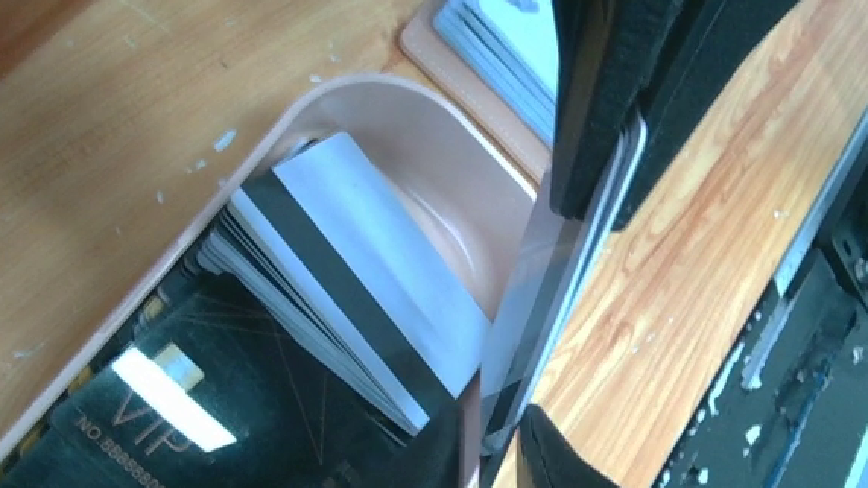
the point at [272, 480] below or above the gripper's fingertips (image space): below
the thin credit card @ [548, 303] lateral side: right
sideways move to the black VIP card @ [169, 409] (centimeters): left: 8
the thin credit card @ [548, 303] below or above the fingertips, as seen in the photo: above
